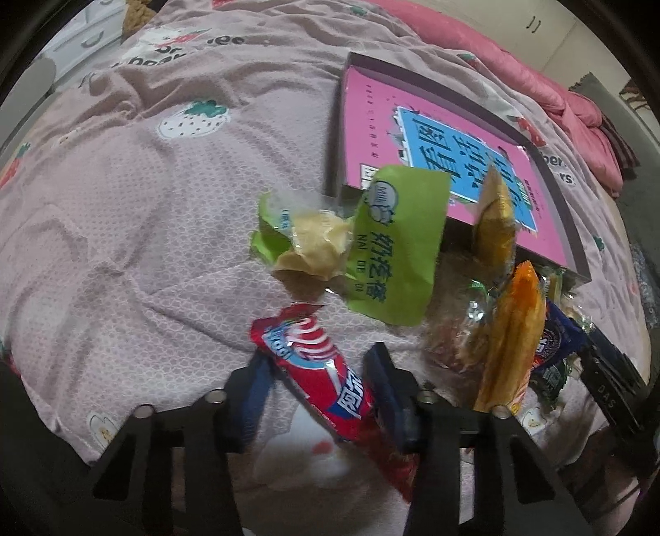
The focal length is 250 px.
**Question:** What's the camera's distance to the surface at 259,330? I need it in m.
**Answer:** Around 0.098 meters

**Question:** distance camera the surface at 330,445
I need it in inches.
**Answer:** Around 4.0 inches

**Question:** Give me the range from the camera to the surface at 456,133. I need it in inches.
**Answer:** Around 8.7 inches

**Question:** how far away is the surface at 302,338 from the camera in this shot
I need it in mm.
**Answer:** Around 97 millimeters

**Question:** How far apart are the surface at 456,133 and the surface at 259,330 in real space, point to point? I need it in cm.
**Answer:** Around 28.2 centimeters

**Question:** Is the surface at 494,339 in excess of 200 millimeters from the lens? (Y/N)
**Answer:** N

